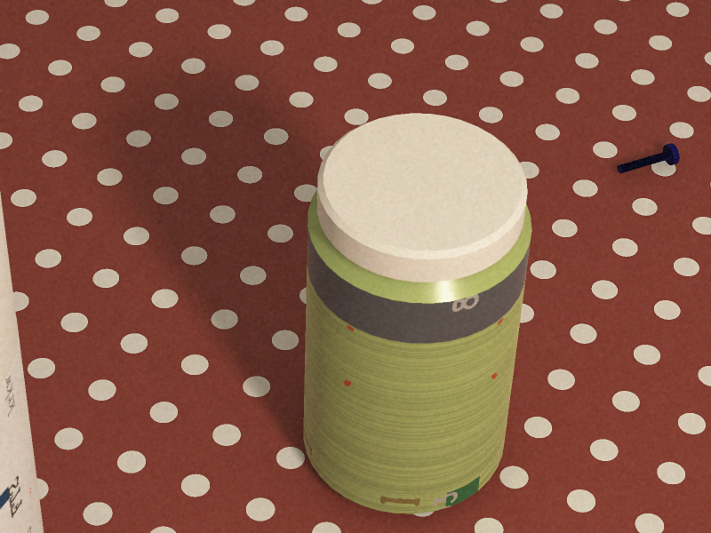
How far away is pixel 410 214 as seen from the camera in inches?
27.75

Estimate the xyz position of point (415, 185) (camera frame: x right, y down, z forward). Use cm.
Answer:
(2.0, -2.8, 71.5)

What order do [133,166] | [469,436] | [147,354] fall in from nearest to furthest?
[469,436] < [147,354] < [133,166]

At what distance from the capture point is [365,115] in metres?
0.95

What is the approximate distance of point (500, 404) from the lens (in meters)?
0.77

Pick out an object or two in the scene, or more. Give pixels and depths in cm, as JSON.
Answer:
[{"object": "bolt", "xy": [666, 155], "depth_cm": 93.0}]

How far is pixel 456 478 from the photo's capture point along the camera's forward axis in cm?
78.0

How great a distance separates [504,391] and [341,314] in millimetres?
80

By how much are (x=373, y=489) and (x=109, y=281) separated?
164 mm

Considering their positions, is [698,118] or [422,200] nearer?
[422,200]

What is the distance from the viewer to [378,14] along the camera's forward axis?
1001 millimetres

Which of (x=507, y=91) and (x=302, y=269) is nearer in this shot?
(x=302, y=269)

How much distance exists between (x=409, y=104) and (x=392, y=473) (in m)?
0.24

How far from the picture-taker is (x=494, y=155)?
726mm

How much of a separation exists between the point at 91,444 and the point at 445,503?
0.460 feet

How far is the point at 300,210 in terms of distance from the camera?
0.91m

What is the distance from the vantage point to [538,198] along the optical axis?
3.008 ft

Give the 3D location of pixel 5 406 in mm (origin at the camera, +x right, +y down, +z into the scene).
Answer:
(-106, 43, 638)
